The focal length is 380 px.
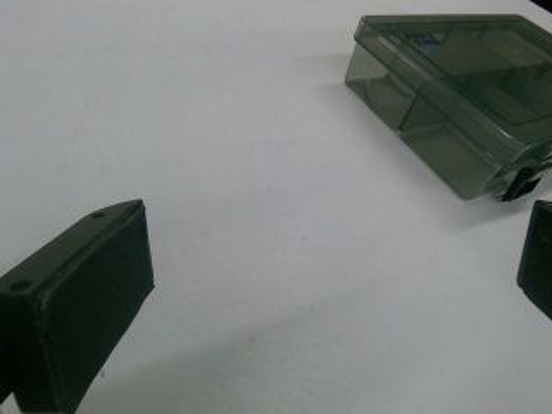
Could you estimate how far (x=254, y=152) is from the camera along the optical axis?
0.678 ft

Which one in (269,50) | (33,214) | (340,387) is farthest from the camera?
(269,50)

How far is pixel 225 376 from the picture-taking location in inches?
5.13

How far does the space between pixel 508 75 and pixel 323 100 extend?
0.422 feet

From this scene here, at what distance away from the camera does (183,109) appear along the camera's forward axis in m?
0.218

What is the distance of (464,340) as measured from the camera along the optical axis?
0.513ft

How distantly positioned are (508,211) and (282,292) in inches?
6.11

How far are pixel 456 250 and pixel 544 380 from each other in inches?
2.61

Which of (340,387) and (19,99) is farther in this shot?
(19,99)

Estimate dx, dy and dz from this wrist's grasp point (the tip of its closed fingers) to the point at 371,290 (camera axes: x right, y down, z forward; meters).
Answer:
(0.027, 0.030, 0.051)

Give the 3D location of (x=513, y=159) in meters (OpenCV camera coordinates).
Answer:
(0.124, -0.025, 0.188)

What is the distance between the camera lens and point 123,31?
0.260 meters

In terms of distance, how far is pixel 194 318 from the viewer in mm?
142

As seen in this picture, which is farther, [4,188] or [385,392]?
[4,188]

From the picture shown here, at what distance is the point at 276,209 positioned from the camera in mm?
184

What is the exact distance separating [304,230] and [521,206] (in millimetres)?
147

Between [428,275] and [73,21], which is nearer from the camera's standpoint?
[428,275]

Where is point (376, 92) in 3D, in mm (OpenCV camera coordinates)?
(68, -78, 249)

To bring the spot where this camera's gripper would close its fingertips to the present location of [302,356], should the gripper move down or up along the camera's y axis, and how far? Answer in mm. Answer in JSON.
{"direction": "down", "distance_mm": 48}

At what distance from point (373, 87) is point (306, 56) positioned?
68mm

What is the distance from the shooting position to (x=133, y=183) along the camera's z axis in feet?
0.577

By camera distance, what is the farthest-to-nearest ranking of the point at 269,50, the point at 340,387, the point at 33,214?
the point at 269,50 > the point at 33,214 > the point at 340,387

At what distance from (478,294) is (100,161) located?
0.626 ft

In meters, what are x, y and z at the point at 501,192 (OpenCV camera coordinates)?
(0.138, -0.009, 0.222)

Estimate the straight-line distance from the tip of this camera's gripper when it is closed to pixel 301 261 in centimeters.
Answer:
5.7

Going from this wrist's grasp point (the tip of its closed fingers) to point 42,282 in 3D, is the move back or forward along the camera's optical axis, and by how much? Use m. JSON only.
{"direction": "back", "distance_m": 0.054}

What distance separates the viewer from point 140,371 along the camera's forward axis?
0.127m
